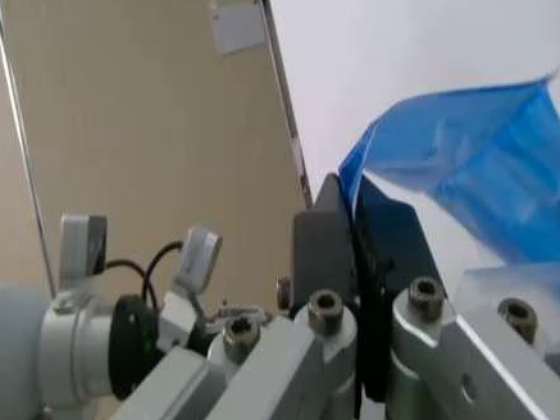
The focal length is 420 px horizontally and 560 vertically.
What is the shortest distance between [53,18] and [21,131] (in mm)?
461

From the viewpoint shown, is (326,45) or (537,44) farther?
(326,45)

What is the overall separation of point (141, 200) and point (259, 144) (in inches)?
26.32

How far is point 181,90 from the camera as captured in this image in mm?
2254

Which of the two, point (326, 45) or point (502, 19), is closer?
point (502, 19)

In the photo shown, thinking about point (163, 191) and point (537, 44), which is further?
point (163, 191)

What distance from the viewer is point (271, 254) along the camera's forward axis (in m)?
2.336

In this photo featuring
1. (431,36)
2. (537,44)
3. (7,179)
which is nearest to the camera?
(537,44)

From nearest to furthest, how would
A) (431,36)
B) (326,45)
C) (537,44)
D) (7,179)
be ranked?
(537,44)
(431,36)
(326,45)
(7,179)

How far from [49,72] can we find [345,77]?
1.932 meters

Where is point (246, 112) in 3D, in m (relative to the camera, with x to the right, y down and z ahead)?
(-0.185, -0.413, 2.321)

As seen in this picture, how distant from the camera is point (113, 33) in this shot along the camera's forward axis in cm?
219.3

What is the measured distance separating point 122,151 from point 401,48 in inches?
74.80

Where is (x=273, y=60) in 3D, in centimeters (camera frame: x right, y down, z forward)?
(-3.5, -63.1, 231.6)

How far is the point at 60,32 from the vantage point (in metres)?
2.147

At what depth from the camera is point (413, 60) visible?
562 mm

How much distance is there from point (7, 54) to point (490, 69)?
7.730 feet

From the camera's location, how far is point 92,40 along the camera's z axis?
7.133 ft

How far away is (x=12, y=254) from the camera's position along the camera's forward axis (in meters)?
2.116

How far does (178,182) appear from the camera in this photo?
225.0cm

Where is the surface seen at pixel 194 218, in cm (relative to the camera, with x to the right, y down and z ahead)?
(-46.0, 3.2, 225.8)

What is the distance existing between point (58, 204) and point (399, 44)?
2016 mm

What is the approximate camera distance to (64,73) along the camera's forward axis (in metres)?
2.148
